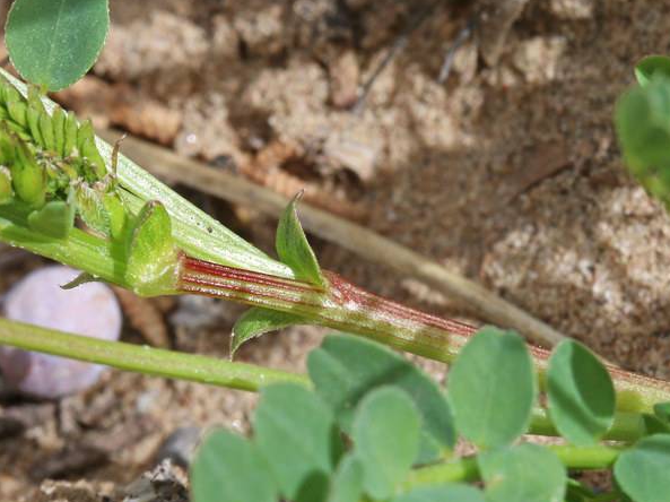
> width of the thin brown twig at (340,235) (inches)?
Approximately 0.1 inches
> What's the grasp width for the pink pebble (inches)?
Approximately 0.4 inches
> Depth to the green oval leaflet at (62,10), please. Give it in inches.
Approximately 4.7 inches
